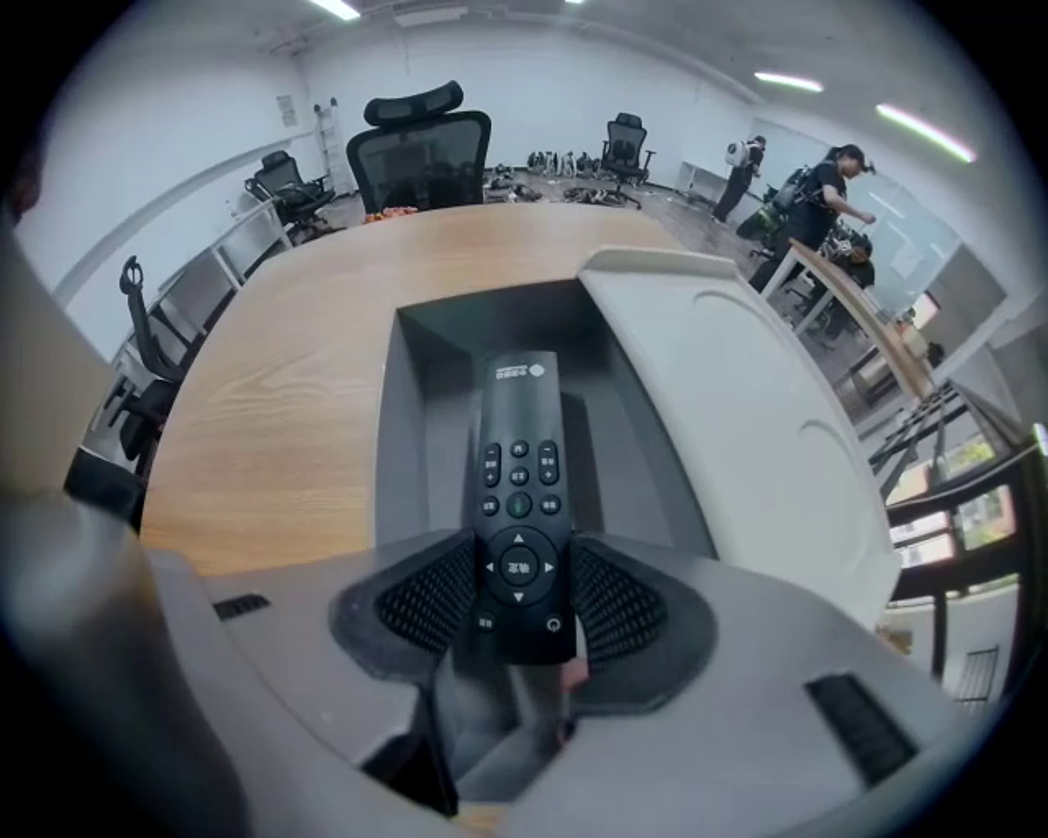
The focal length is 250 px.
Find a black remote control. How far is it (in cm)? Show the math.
Location: (521, 519)
Edge pixels: (475, 508), (569, 508)
Span in the image = 569 - 475 = 94 px
True span ≈ 4.0 cm
Depth = focal length · true span / span in the image = 250 · 4.0 / 94 = 10.6 cm
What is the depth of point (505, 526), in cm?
9.8
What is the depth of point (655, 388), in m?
0.09
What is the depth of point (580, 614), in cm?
8.4
